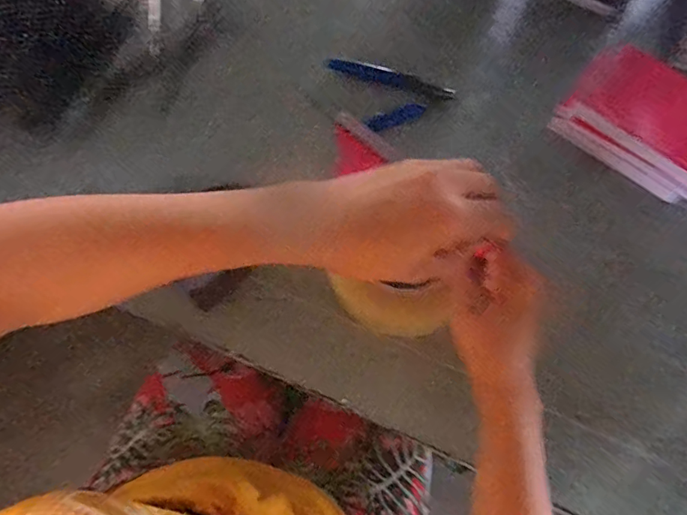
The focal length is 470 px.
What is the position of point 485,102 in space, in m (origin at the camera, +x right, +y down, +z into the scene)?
(0.142, -0.155, 0.460)

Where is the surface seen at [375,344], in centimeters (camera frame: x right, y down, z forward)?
(3.8, 9.9, 53.9)

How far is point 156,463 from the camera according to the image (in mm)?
499

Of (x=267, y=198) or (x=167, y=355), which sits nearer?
(x=267, y=198)

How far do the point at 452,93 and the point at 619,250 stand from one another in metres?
0.22

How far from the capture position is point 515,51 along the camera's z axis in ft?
1.59

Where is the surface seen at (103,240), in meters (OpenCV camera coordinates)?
(-0.124, -0.009, 0.255)

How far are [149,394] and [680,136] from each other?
22.99 inches

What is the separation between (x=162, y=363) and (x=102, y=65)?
0.33 meters

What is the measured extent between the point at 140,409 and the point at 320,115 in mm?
372

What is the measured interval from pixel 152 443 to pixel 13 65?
1.323 feet

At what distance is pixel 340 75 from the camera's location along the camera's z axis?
1.550 ft

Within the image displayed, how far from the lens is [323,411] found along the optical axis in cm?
53.1

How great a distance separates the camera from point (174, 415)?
52.3 cm

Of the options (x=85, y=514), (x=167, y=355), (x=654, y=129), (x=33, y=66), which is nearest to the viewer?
(x=85, y=514)

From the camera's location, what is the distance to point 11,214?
256 mm

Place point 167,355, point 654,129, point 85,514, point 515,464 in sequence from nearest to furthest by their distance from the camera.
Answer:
point 85,514 → point 515,464 → point 654,129 → point 167,355

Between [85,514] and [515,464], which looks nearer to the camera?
[85,514]

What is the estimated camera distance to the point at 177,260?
0.26 metres

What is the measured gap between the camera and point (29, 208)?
0.26 metres

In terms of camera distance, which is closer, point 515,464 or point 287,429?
point 515,464

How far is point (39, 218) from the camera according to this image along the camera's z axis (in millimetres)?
254

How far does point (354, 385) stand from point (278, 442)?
3.97 inches
